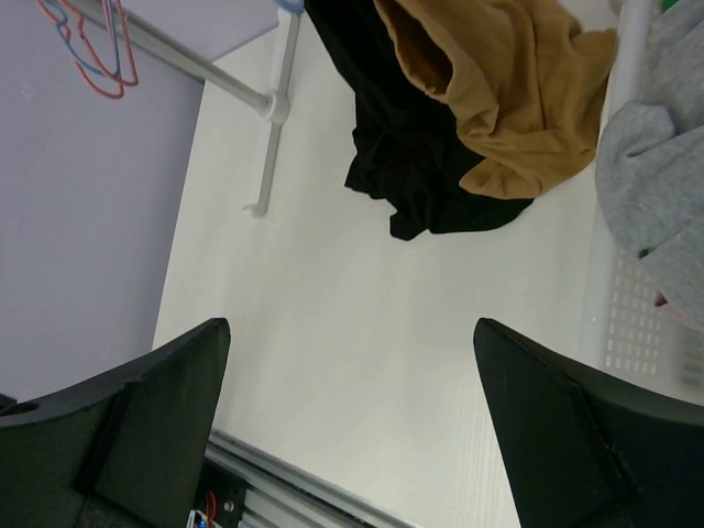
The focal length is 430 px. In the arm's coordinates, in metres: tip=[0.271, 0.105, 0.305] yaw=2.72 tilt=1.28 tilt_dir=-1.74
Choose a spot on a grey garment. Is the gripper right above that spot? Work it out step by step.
Grey garment: pixel (651, 147)
Where the gripper would land: (575, 371)
Error right in the picture ≈ 0.091 m
Error up in the picture ≈ 0.113 m
Picture right, in the arm's axes = (cos(yaw), sin(yaw)) = (cos(2.72), sin(2.72)) = (-0.912, 0.409)
Picture up, in the arm's axes = (-sin(yaw), cos(yaw)) = (-0.409, -0.912)
Move = error right * picture right + error up * picture up = 0.091 * (-0.912, 0.409) + 0.113 * (-0.409, -0.912) = (-0.129, -0.066) m
Target = tip + move = (0.271, 0.105) + (-0.129, -0.066) = (0.142, 0.039) m
Length of the move = sqrt((-0.129)^2 + (-0.066)^2) = 0.145 m
Lined up (within 0.02 m)? 0.145 >= 0.02, so no
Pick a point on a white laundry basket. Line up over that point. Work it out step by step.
White laundry basket: pixel (631, 341)
Where the gripper would land: (575, 371)
Error right in the picture ≈ 0.053 m
Error up in the picture ≈ 0.013 m
Picture right, in the arm's axes = (cos(yaw), sin(yaw)) = (cos(2.72), sin(2.72)) = (-0.912, 0.409)
Picture up, in the arm's axes = (-sin(yaw), cos(yaw)) = (-0.409, -0.912)
Move = error right * picture right + error up * picture up = 0.053 * (-0.912, 0.409) + 0.013 * (-0.409, -0.912) = (-0.054, 0.010) m
Target = tip + move = (0.271, 0.105) + (-0.054, 0.010) = (0.217, 0.115) m
Length of the move = sqrt((-0.054)^2 + 0.010^2) = 0.055 m
Lined up before moving (within 0.02 m)? 0.055 >= 0.02, so no
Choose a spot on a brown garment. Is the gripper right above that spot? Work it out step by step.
Brown garment: pixel (517, 70)
Where the gripper would land: (575, 371)
Error right in the picture ≈ 0.010 m (as if seen from straight overhead; perspective puts the point's pixel left of the landing spot)
Error up in the picture ≈ 0.257 m
Picture right, in the arm's axes = (cos(yaw), sin(yaw)) = (cos(2.72), sin(2.72)) = (-0.912, 0.409)
Picture up, in the arm's axes = (-sin(yaw), cos(yaw)) = (-0.409, -0.912)
Move = error right * picture right + error up * picture up = 0.010 * (-0.912, 0.409) + 0.257 * (-0.409, -0.912) = (-0.114, -0.230) m
Target = tip + move = (0.271, 0.105) + (-0.114, -0.230) = (0.157, -0.125) m
Length of the move = sqrt((-0.114)^2 + (-0.230)^2) = 0.257 m
Lined up (within 0.02 m)? 0.257 >= 0.02, so no
